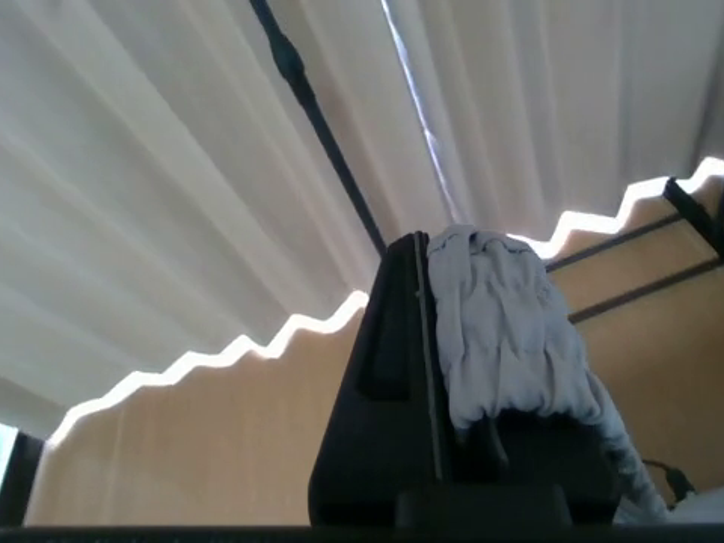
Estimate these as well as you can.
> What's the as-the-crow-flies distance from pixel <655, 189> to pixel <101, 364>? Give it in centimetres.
161.9 centimetres
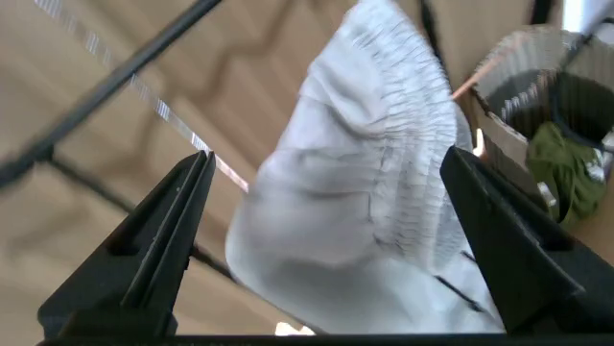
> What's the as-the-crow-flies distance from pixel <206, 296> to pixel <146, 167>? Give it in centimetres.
49.9 centimetres
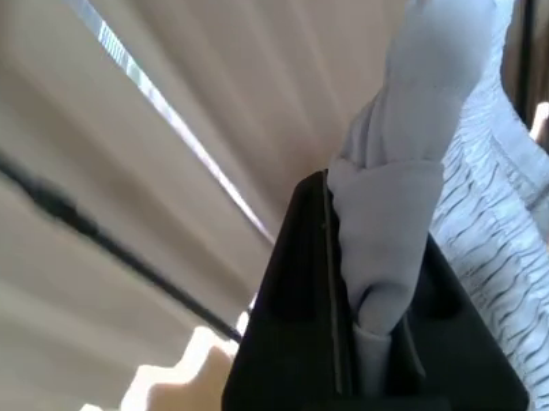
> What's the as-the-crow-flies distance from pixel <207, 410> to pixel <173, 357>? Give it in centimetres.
18.1 centimetres
